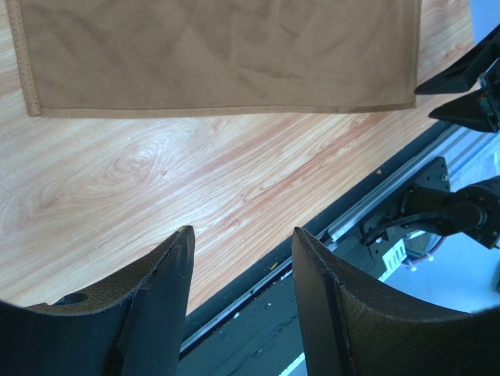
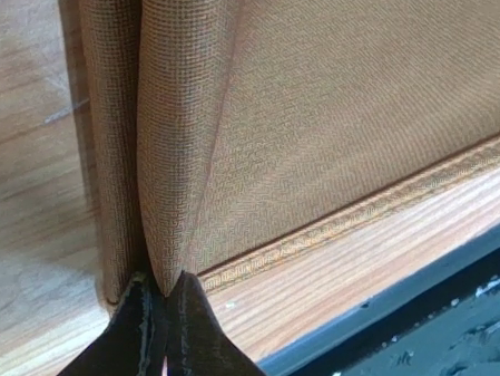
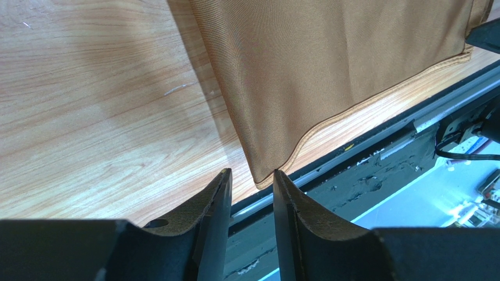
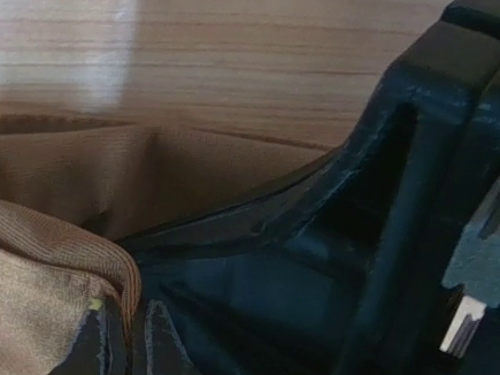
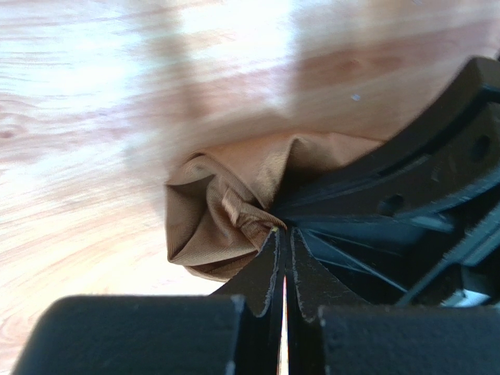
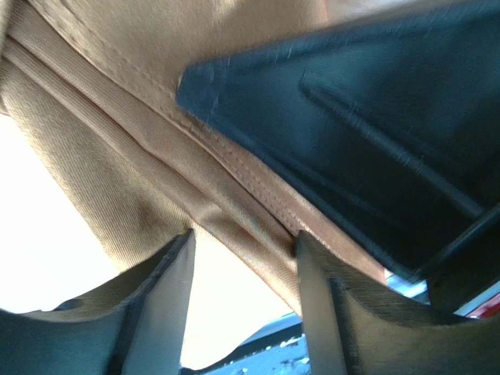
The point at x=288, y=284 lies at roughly 153mm from the camera.
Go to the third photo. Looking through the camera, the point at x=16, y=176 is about 124mm away.
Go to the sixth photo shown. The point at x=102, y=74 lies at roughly 97mm from the camera.
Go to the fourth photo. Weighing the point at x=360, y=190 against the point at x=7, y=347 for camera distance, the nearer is the point at x=360, y=190.
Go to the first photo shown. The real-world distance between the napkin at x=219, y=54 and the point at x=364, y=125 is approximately 222mm.
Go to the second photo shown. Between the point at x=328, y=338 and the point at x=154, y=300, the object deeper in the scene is the point at x=328, y=338.
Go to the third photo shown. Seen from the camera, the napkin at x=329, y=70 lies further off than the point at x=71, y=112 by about 59mm.
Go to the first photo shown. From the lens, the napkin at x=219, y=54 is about 332mm away.
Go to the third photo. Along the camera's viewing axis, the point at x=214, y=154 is 176mm out.
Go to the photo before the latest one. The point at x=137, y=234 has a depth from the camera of 175mm.
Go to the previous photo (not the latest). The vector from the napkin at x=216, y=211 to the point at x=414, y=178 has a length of 87mm.
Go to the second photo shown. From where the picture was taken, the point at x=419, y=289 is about 268mm away.
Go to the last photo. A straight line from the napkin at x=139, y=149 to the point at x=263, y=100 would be 46mm long.
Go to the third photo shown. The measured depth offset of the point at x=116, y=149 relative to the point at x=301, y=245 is 80mm.
